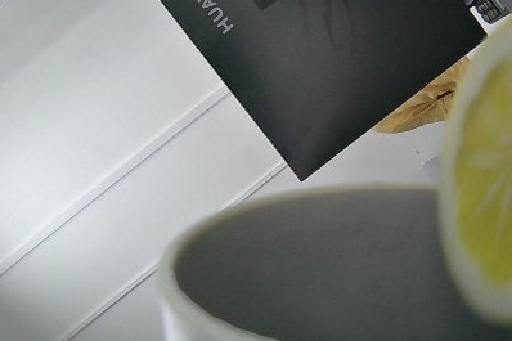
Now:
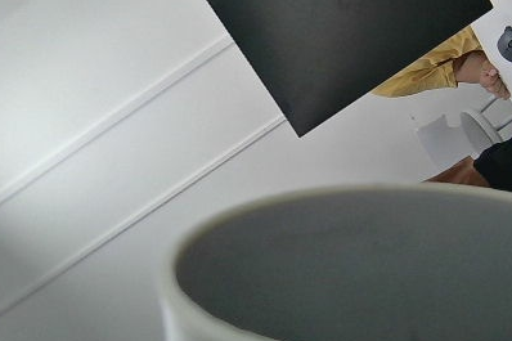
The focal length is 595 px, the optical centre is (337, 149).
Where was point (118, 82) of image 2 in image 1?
[120, 138]
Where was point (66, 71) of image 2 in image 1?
[67, 130]
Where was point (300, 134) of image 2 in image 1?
[301, 178]
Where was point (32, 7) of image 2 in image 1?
[31, 69]
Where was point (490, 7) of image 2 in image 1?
[485, 36]
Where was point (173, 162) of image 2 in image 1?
[178, 214]
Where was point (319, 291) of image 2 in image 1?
moved
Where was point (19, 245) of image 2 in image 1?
[28, 309]
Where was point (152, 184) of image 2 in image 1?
[159, 238]
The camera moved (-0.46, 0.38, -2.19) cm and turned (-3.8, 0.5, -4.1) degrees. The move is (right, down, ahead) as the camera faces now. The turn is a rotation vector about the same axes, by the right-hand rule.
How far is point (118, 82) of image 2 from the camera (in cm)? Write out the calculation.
Same point in image 1: (120, 138)
Lens distortion: small
With the camera's turn undone = (120, 138) rotated by (3.8, -0.5, 4.1) degrees = (116, 83)
Disparity in x = 116 - 118 = -2 px, too small to triangulate
Depth ≈ 256.9 cm
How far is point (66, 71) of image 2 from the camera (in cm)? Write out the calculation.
Same point in image 1: (67, 130)
Lens distortion: small
With the camera's turn undone = (67, 130) rotated by (3.8, -0.5, 4.1) degrees = (63, 71)
Disparity in x = 63 - 66 = -3 px, too small to triangulate
Depth ≈ 252.0 cm
